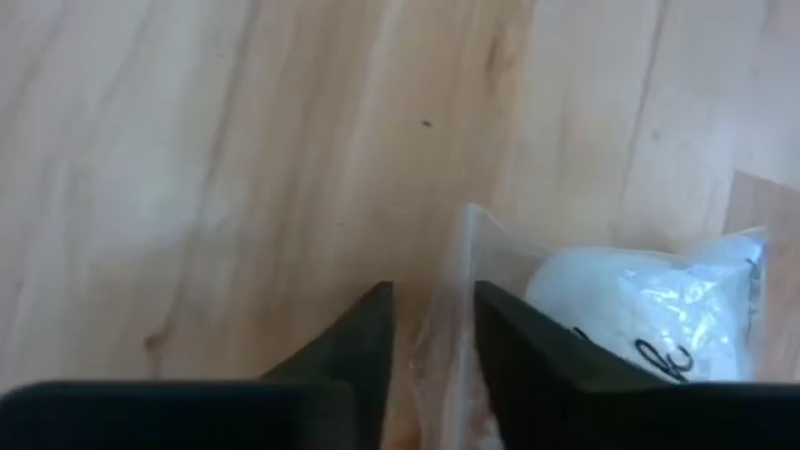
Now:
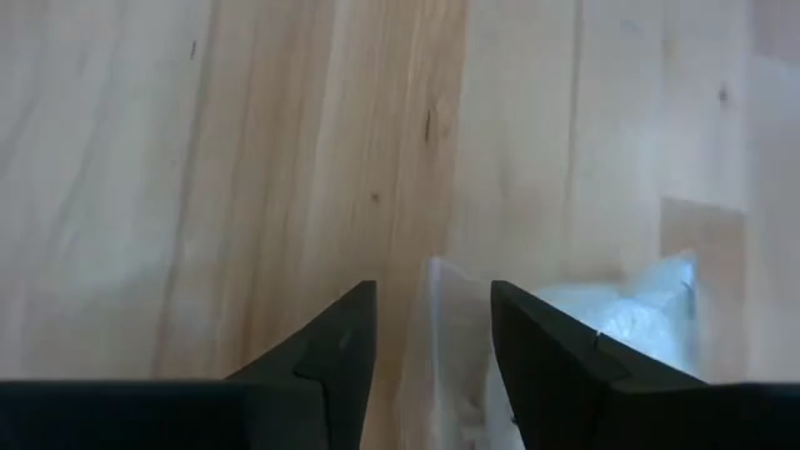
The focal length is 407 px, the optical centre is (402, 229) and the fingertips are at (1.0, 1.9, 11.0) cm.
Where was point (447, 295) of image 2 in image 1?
[483, 249]
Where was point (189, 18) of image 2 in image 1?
out of view
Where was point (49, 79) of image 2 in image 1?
out of view
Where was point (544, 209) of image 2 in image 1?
[603, 164]
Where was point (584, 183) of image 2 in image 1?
[651, 146]
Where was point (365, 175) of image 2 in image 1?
[419, 100]
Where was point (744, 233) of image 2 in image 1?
out of view
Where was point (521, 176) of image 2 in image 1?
[584, 122]
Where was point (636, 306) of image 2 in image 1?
[689, 279]
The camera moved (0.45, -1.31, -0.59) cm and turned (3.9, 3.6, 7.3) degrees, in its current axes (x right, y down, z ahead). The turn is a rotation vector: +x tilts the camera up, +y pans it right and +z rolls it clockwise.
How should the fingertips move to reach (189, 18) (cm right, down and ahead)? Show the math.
Match in image 1: out of view, so can't triangulate
Estimated depth ≈ 11.3 cm
Right of the camera = (x - centre x) · depth / focal length = (189 - 402) · 11.3 / 407 = -5.9 cm
Down from the camera = (y - centre y) · depth / focal length = (18 - 229) · 11.3 / 407 = -5.9 cm
From the fingertips = (right, down, depth) - fingertips = (-5.9, -5.9, 11.3) - (1.0, 1.9, 11.0) = (-6.9, -7.8, 0.3) cm
Would the fingertips close on that exact spot? no
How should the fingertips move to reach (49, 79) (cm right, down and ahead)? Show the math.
Match in image 1: out of view, so can't triangulate
Estimated depth ≈ 10.1 cm
Right of the camera ≈ -8.9 cm
Down from the camera ≈ -3.8 cm
From the fingertips = (right, down, depth) - fingertips = (-8.9, -3.8, 10.1) - (1.0, 1.9, 11.0) = (-9.9, -5.7, -0.9) cm
Would the fingertips close on that exact spot? no
